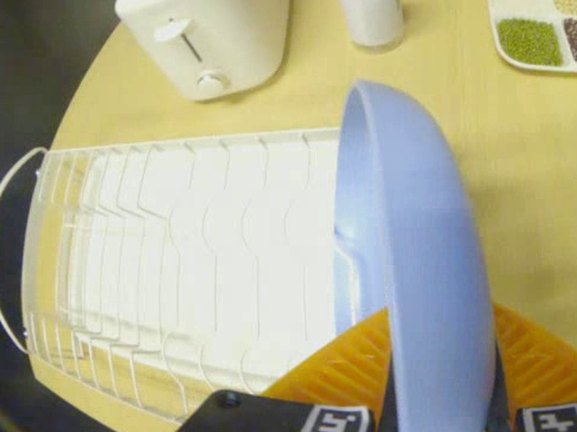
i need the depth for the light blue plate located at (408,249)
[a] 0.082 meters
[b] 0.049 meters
[a]
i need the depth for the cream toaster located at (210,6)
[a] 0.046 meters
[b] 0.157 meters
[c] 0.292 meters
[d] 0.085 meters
[c]
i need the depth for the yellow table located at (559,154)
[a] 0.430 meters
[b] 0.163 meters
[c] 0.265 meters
[c]
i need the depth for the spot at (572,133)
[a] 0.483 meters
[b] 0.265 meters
[b]
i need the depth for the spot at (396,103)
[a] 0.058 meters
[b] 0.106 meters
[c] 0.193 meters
[b]
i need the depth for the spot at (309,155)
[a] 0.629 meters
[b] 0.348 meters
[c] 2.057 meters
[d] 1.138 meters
[b]
